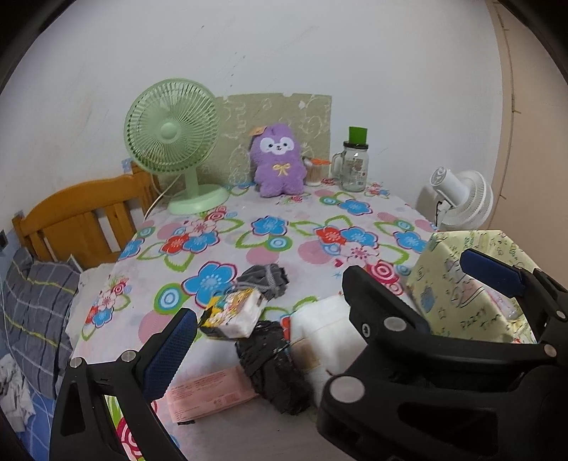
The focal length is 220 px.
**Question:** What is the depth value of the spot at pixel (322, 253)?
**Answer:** About 35.4cm.

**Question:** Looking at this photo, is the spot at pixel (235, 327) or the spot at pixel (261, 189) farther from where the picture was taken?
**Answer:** The spot at pixel (261, 189).

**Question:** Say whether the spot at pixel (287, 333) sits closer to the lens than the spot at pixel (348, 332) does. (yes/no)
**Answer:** No.

